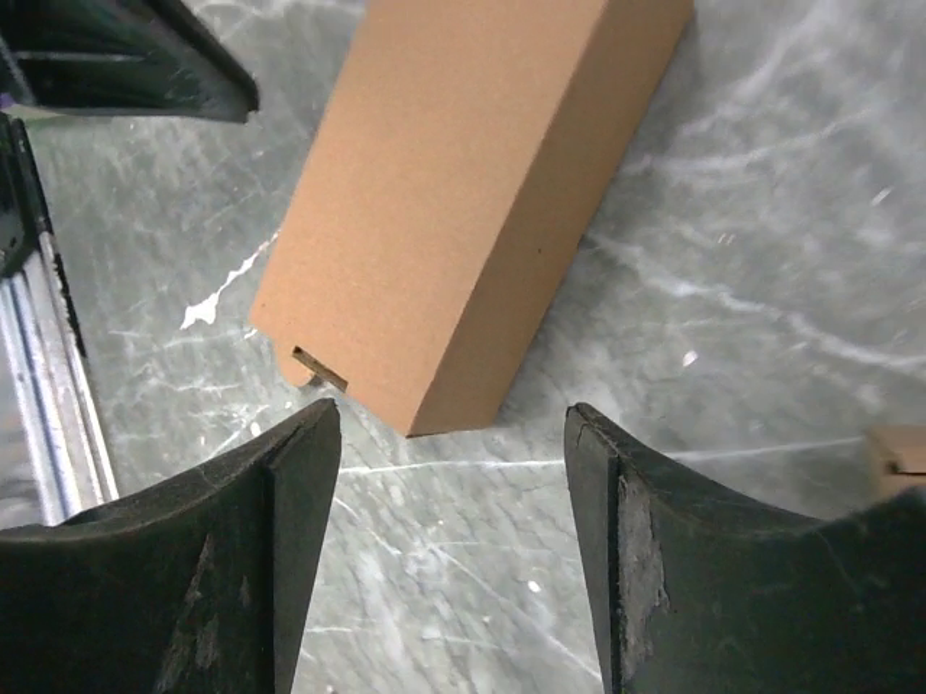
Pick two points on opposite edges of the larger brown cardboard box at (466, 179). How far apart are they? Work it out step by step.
True span ≈ 10.6 cm
Edge pixels: (326, 113), (581, 233)
Span in the image = √((581 − 326)² + (233 − 113)²) = 282 px
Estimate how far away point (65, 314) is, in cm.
41.5
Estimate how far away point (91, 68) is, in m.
0.20
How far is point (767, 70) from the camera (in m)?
0.19
